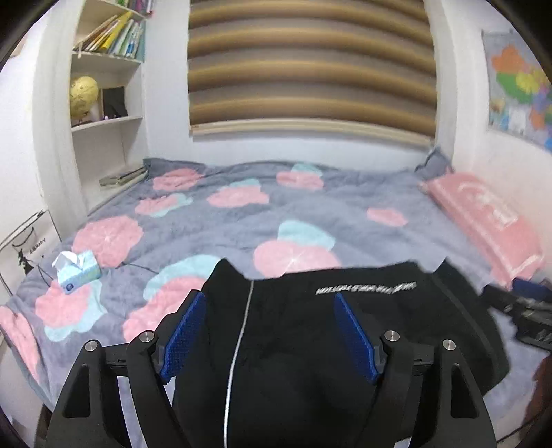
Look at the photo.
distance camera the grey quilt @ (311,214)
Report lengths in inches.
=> About 27.9 in from the camera.
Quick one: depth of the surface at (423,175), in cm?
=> 94.7 cm.
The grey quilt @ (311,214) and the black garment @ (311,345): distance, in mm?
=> About 523 mm, straight-line.
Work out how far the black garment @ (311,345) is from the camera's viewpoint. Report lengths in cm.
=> Depth: 23.6 cm.
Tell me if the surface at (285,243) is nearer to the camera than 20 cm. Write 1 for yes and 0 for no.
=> 0
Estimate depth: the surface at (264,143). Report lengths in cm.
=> 105.1 cm from the camera.
